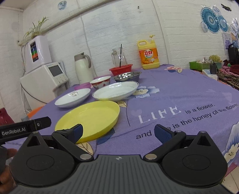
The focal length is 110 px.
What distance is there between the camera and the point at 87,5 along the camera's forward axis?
69.5cm

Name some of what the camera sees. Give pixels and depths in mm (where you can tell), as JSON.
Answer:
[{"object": "white rimmed plate", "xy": [115, 91], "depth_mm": 441}, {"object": "yellow plate", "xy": [89, 117], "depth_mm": 295}, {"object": "small purple bowl", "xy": [82, 86], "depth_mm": 546}, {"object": "steel bowl", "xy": [126, 76]}, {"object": "red-patterned bowl", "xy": [100, 81], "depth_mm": 501}]

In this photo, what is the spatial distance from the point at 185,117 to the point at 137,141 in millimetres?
109

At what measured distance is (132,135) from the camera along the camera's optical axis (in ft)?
0.633

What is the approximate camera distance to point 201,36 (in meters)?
0.745

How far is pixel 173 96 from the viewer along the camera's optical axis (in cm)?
29.2

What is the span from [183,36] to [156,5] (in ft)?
1.202

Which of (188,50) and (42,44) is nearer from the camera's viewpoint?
(42,44)

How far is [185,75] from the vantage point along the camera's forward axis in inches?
17.39

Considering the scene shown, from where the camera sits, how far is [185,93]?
28.4 centimetres

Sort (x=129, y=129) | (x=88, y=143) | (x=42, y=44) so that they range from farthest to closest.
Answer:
(x=42, y=44)
(x=129, y=129)
(x=88, y=143)

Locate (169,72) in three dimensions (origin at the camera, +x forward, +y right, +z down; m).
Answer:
(0.555, 0.267, -0.137)

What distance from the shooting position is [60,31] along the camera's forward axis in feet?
2.648

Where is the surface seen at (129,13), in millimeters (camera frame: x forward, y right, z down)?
(743, 83, -710)

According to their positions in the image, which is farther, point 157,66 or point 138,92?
point 157,66

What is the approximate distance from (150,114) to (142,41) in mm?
704

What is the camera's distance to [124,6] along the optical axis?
717 millimetres

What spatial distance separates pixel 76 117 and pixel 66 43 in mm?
856
